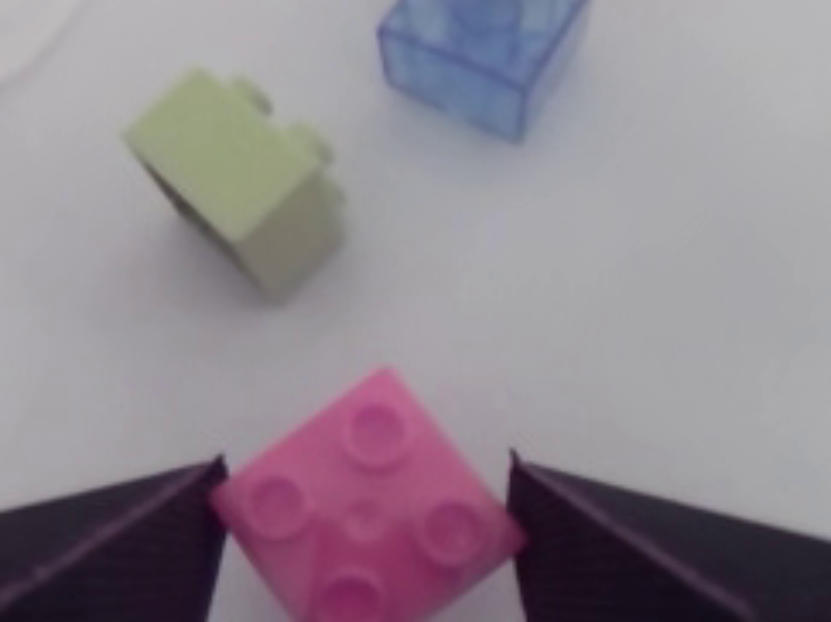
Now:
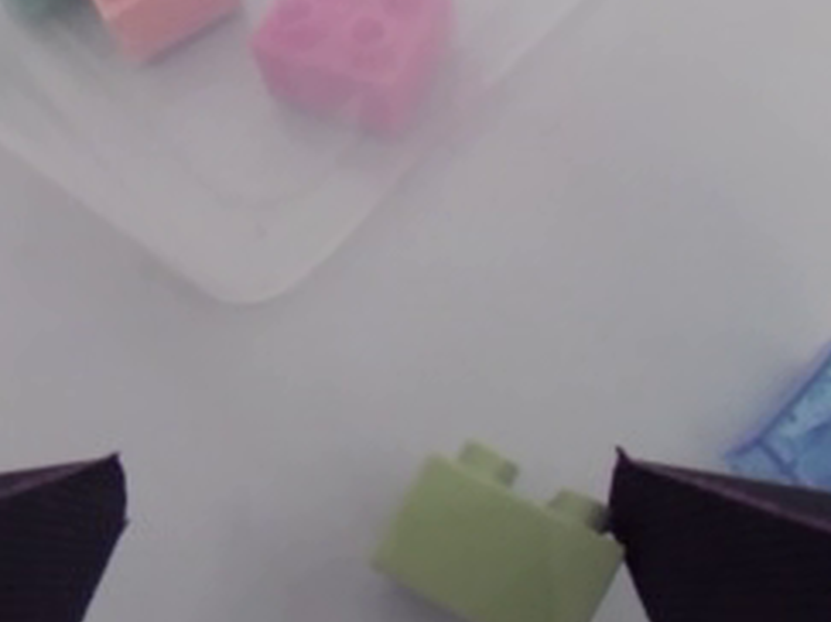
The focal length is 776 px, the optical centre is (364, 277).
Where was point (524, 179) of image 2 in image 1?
out of view
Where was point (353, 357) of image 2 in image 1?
[75, 97]
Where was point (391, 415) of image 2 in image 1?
[105, 127]
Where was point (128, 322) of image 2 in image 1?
out of view
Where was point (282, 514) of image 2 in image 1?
[29, 222]
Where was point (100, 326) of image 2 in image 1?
out of view
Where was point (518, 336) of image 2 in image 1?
[197, 48]
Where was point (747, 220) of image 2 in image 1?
out of view
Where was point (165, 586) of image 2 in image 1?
out of view
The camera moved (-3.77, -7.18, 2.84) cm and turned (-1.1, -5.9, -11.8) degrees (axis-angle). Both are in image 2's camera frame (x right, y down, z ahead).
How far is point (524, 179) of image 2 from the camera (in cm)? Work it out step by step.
In image 1: out of view, so can't triangulate
Estimated depth ≈ 15.4 cm
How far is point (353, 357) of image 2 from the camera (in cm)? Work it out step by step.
In image 1: (75, 97)
Lens distortion: too large to triangulate
Estimated depth ≈ 14.6 cm
